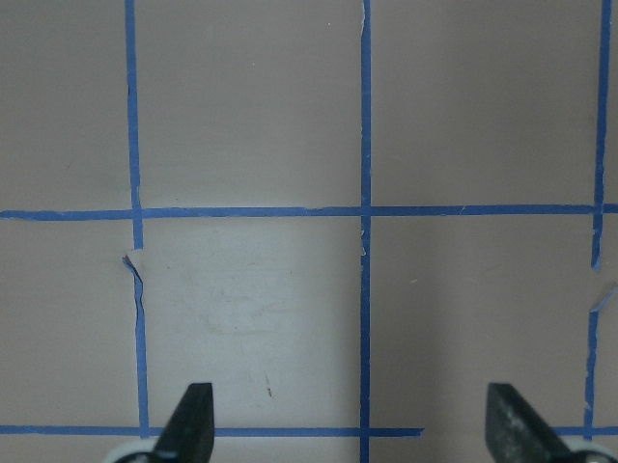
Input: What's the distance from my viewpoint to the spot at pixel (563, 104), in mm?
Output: 457 mm
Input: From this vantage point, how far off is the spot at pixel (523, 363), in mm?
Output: 479 mm
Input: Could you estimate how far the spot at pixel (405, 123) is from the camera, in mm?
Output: 461 mm
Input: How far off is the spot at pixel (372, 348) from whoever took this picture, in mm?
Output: 481 mm
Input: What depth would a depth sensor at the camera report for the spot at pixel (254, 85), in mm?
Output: 461 mm
